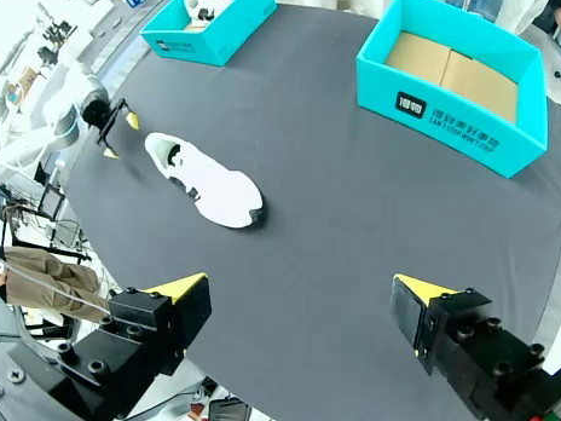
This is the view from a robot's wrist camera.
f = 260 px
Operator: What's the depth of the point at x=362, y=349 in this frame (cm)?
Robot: 38.6 cm.
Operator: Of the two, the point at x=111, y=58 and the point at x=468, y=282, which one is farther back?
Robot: The point at x=111, y=58.
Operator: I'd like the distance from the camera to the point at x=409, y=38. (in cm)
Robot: 47.7 cm.
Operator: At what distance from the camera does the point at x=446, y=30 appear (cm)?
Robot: 39.7 cm.
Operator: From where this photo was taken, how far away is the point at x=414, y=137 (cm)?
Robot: 43.6 cm.
